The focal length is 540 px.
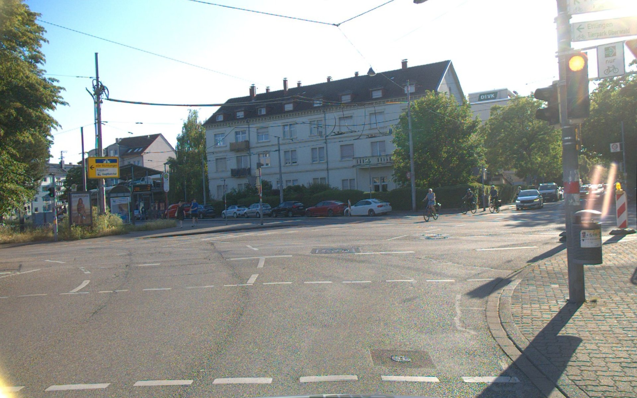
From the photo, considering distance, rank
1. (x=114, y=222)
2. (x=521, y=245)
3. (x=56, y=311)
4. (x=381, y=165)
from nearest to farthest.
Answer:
(x=56, y=311) → (x=521, y=245) → (x=114, y=222) → (x=381, y=165)

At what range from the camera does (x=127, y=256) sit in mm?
15183

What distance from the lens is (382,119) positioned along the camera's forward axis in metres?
68.2

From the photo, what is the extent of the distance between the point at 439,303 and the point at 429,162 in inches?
1628

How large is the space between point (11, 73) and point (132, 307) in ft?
94.0

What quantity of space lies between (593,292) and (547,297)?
0.64 meters

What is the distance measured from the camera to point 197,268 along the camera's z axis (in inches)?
457

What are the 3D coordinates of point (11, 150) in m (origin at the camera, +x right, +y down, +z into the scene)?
(-18.23, -2.53, 31.24)

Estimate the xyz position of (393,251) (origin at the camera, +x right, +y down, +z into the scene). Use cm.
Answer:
(173, 132, 1320)

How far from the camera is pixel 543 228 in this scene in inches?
718

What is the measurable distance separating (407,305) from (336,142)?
6430cm

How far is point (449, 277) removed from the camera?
9.65m

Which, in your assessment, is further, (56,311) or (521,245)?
(521,245)

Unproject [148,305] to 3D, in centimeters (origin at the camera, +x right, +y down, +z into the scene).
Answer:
(-256, 153, 781)

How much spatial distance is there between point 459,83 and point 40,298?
70.8 meters

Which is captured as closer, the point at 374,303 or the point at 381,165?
the point at 374,303

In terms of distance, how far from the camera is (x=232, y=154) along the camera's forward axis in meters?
79.6

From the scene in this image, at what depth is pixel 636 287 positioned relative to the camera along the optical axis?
7565 millimetres

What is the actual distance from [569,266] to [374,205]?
35145 millimetres

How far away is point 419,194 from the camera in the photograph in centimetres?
4506

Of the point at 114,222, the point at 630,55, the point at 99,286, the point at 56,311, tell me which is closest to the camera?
the point at 630,55

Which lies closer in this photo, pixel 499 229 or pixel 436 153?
pixel 499 229

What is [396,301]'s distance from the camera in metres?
7.51
